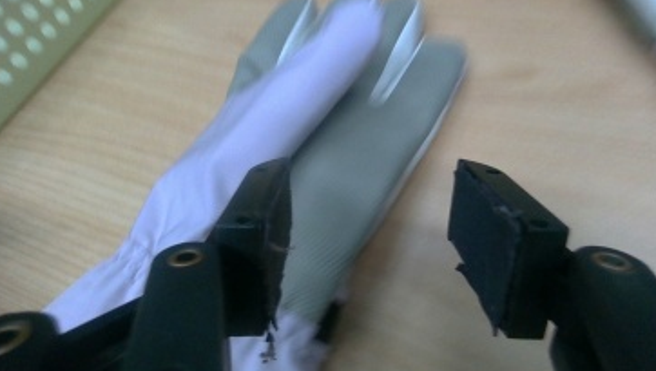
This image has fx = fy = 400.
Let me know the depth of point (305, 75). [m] 0.151 m
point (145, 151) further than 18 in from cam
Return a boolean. false
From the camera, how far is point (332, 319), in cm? 15.7 cm
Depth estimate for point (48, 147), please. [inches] 9.8 in
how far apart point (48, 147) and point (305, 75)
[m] 0.195 m
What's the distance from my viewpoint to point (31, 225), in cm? 21.9 cm
